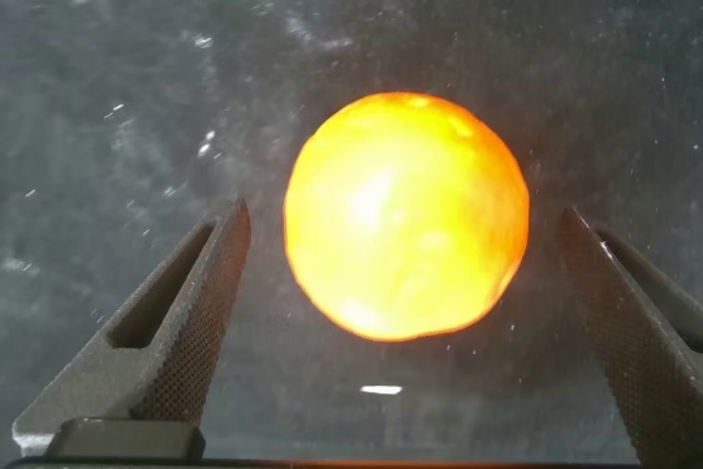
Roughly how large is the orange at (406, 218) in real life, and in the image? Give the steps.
True size ≈ 6.5 cm
Edges: (406, 93), (406, 339)
Size in the image = 339 - 93 = 246 px
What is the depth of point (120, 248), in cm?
17.6
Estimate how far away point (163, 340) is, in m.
0.081
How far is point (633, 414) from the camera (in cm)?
8.9
